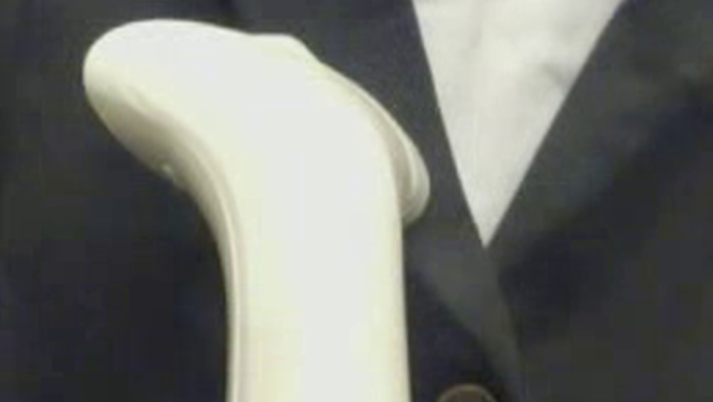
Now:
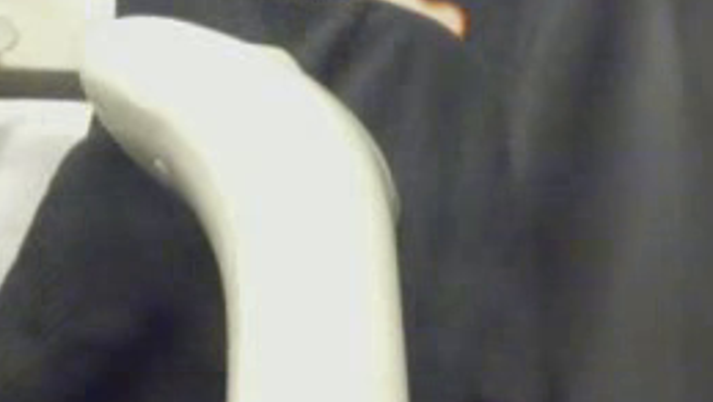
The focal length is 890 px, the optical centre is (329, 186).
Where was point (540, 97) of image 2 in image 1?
out of view
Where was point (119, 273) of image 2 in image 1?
[694, 37]
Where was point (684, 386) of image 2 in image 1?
out of view
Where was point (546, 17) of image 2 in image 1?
out of view
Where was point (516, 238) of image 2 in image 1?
out of view
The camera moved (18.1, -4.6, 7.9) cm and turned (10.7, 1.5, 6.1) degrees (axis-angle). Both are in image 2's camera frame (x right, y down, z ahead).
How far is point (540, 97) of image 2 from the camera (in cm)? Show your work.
Match in image 1: out of view, so can't triangulate
Estimated depth: about 86.6 cm
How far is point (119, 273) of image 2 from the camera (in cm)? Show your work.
Match in image 1: (694, 37)
Lens distortion: too large to triangulate
Estimated depth: about 24.0 cm
